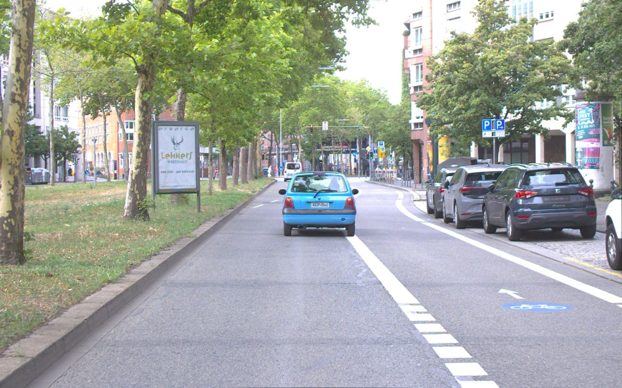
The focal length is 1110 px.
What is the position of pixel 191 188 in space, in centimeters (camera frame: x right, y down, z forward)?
(-321, -3, 3034)

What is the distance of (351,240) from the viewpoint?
2278cm

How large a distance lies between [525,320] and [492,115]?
127 feet

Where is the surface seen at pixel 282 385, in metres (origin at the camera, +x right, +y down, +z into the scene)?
(-0.18, 1.35, 7.66)

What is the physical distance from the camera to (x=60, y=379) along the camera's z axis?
7805 mm

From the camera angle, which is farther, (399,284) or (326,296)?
(399,284)

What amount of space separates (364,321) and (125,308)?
250 cm

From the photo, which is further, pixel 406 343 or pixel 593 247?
pixel 593 247

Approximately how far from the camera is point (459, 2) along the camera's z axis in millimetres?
77957

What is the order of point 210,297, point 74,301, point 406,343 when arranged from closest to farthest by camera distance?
point 406,343, point 74,301, point 210,297

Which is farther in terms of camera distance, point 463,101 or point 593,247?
point 463,101

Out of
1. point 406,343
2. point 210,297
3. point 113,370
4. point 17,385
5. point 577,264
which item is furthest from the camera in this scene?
point 577,264

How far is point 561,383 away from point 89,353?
3723mm

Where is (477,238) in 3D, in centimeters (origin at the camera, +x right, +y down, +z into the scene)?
(357, 101, 2357)

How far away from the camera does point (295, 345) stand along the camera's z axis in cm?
942

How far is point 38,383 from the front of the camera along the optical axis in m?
7.70

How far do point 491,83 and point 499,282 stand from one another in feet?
108

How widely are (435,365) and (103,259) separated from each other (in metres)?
7.45

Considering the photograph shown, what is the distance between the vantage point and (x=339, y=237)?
23.4 meters

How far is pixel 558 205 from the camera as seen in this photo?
21.5m

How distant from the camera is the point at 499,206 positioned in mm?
24206

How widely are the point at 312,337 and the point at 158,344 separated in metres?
1.37

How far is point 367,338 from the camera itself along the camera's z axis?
32.0ft
